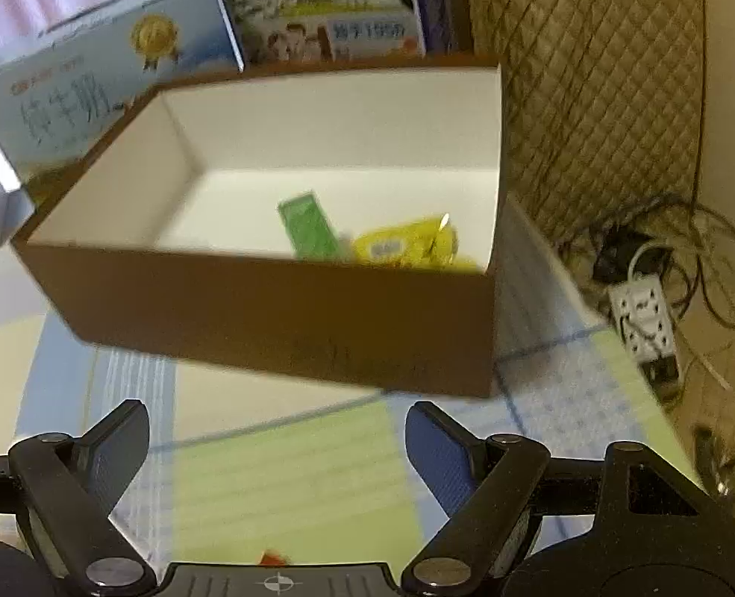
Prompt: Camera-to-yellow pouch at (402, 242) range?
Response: 439 mm

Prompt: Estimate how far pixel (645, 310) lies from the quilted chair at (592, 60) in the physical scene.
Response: 331 mm

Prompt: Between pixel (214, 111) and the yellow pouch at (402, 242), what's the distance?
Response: 238 mm

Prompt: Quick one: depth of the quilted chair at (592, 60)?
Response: 660 mm

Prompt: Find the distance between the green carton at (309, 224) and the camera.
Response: 403 mm

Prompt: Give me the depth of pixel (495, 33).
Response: 609 mm

